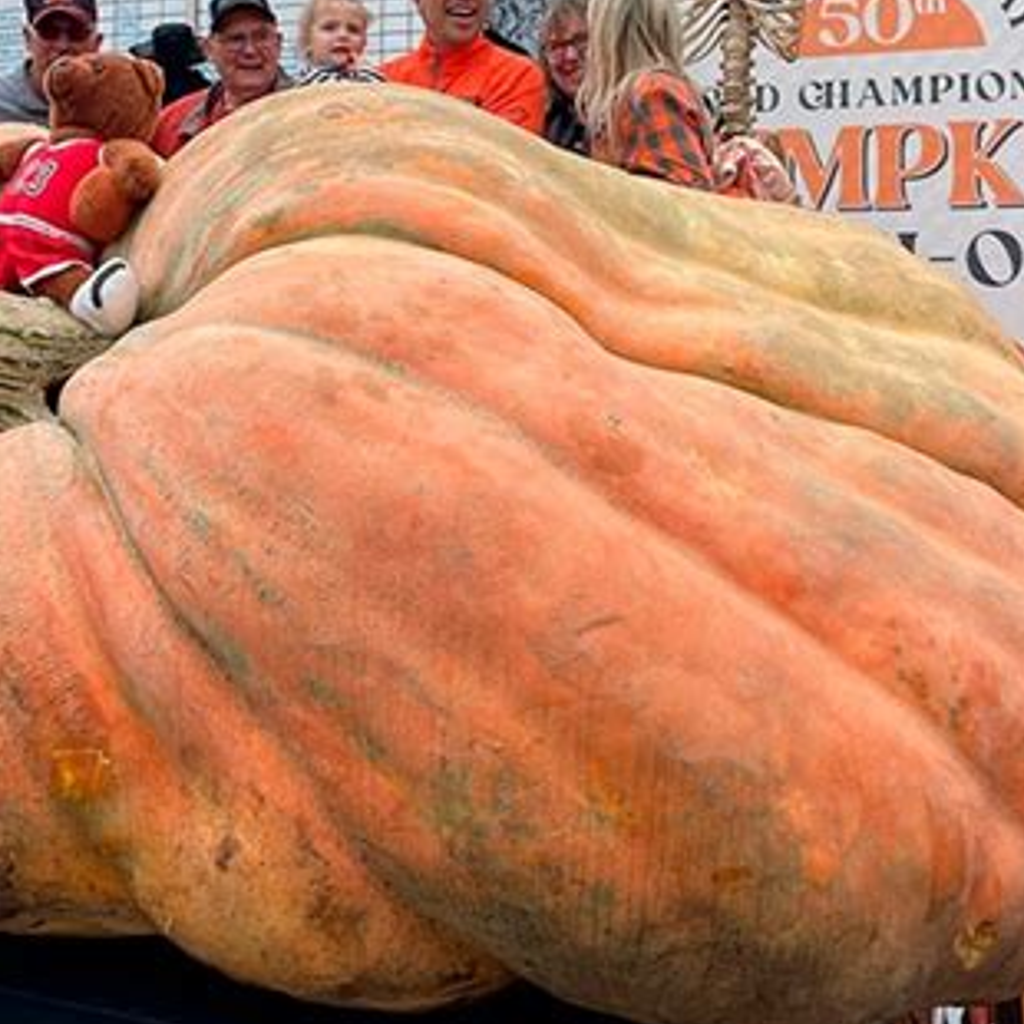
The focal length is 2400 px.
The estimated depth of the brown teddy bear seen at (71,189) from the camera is 3602 mm.
